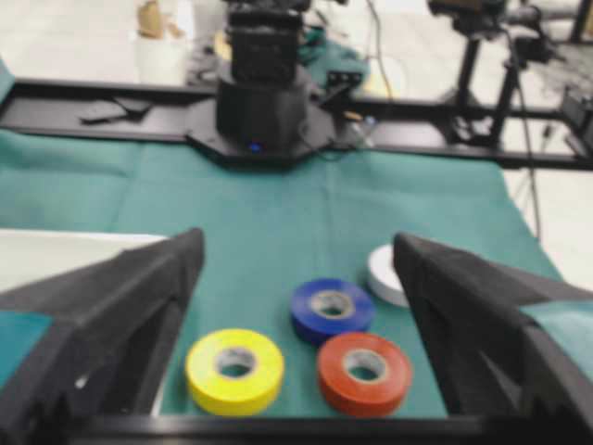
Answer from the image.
> Is the spot at pixel (317, 311) less than 20 cm out from the lens? True or false?
false
> Is the spot at pixel (493, 238) less than 30 cm out from the lens? True or false?
false
> Is the spot at pixel (56, 223) less than 80 cm out from the lens? True or false?
true
> Is the spot at pixel (192, 27) less than 340 cm out from the lens? True or false?
true
> Is the spot at pixel (81, 416) less than 4.4 cm out from the lens? True or false?
false
> Is the spot at pixel (157, 227) less than 30 cm out from the lens? True or false?
false
